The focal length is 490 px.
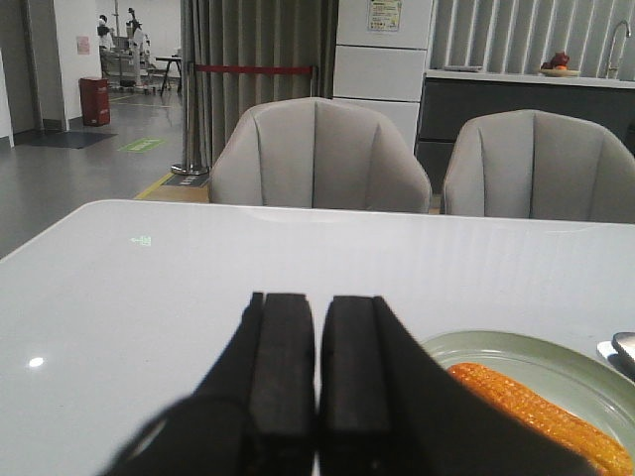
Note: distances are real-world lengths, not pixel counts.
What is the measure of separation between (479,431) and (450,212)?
1.046 metres

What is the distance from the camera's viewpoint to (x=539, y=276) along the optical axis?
65.4 cm

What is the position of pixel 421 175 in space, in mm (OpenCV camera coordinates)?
(226, -90, 1070)

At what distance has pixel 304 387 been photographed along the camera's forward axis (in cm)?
8.2

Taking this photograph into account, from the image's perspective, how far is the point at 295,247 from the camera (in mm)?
706

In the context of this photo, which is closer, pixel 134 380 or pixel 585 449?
pixel 585 449

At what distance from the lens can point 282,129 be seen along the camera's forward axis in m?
1.120

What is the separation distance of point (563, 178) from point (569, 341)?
0.753 metres

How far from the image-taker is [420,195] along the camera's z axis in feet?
3.474

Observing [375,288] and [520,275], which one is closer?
[375,288]

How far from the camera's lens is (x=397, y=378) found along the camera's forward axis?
0.080 metres

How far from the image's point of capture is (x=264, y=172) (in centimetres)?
110.6

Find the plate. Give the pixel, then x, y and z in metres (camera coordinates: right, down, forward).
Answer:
[516, 352], at (0.183, 0.126, 0.452)

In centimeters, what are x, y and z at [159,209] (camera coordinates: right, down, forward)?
(-26.6, -1.0, 81.6)

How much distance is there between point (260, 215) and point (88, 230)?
0.865 ft

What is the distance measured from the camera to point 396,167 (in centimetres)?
108.6

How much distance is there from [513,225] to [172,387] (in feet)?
2.141

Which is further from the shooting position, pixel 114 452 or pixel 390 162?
pixel 390 162
